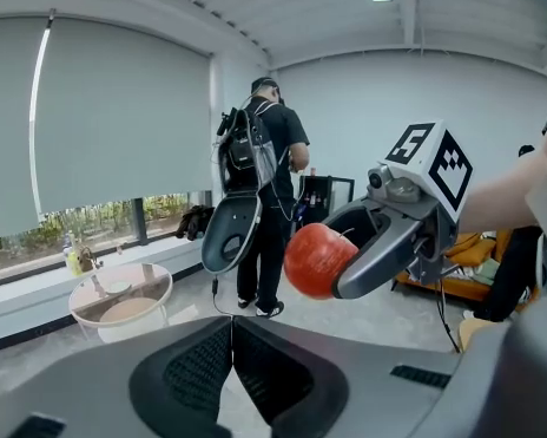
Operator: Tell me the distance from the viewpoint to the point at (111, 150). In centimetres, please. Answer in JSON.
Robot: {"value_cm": 114.4}
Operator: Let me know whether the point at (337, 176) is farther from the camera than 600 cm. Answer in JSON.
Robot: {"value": false}
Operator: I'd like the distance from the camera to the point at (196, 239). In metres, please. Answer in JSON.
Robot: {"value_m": 1.896}
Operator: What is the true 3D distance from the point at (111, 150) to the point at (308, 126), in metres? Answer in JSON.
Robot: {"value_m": 2.665}
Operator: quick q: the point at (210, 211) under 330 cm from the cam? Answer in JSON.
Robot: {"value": true}
